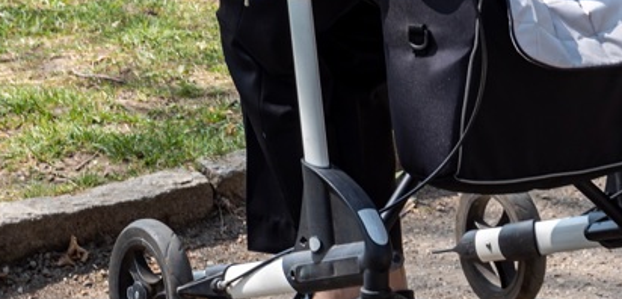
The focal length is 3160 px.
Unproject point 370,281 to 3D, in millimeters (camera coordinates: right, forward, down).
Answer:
(106, 5612, 235)

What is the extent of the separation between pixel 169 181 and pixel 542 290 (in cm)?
114

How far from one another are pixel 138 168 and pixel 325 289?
2746 millimetres

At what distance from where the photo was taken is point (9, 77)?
9940 mm

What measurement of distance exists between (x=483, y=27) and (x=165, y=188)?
3.05 meters

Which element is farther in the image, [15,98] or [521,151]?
[15,98]

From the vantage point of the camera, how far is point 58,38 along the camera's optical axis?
35.1ft

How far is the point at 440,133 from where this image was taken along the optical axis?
544cm

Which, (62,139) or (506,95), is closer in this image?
(506,95)

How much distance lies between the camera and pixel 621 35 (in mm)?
5437

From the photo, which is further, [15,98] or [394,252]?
[15,98]

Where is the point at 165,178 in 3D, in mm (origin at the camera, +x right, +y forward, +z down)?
(-385, 8340, 78)

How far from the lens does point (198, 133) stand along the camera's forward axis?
9043 mm

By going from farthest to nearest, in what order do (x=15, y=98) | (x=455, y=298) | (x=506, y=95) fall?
(x=15, y=98), (x=455, y=298), (x=506, y=95)

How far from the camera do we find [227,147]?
8776mm

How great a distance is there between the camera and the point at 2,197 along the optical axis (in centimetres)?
822

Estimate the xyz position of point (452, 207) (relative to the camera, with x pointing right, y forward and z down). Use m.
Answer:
(0.39, 8.70, 0.16)

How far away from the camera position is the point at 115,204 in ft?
26.4

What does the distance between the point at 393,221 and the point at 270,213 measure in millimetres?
860

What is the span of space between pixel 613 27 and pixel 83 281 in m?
2.68

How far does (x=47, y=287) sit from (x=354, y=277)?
2.18 m

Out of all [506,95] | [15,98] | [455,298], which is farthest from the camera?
[15,98]

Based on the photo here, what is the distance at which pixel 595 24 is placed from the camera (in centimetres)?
544
